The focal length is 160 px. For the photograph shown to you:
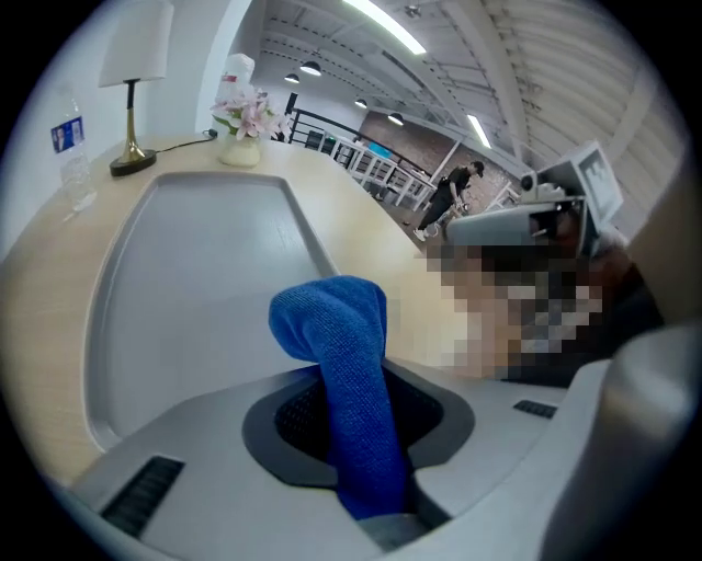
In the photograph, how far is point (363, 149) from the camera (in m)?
2.484

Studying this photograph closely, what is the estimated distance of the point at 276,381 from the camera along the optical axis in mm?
68

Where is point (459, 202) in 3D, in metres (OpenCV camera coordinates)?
(1.691, -1.230, 2.238)

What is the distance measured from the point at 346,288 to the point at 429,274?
0.325 m

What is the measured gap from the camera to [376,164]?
3379 millimetres

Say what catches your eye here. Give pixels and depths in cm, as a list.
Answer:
- distant person [456,192]: 221.5 cm
- blue cloth [351,374]: 7.7 cm

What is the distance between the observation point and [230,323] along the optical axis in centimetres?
12.9

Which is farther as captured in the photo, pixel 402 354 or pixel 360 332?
pixel 402 354

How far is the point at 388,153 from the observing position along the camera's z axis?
2.830 meters

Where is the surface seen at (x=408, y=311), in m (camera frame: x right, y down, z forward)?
(0.091, 0.053, 0.260)

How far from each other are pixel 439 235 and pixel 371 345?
420.5cm

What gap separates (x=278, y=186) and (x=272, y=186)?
1.1 centimetres

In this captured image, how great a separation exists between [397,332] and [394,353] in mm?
33

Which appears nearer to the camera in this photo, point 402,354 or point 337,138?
point 402,354

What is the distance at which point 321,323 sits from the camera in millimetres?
93

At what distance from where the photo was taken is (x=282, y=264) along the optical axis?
194 mm

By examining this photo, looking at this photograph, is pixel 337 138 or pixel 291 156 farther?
pixel 337 138

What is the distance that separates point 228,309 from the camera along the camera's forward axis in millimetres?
135
